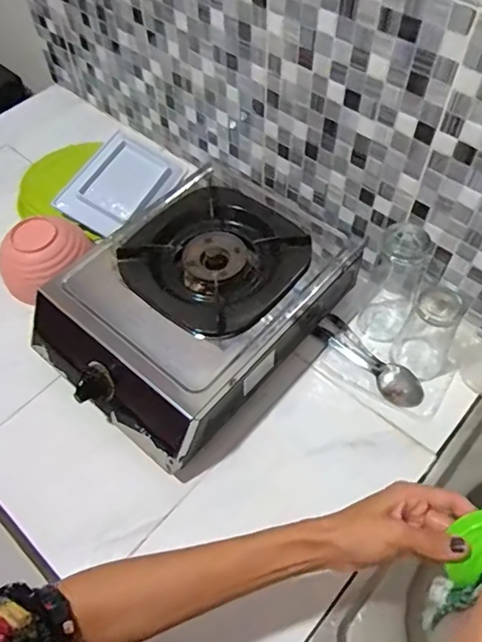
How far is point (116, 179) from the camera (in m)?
0.864
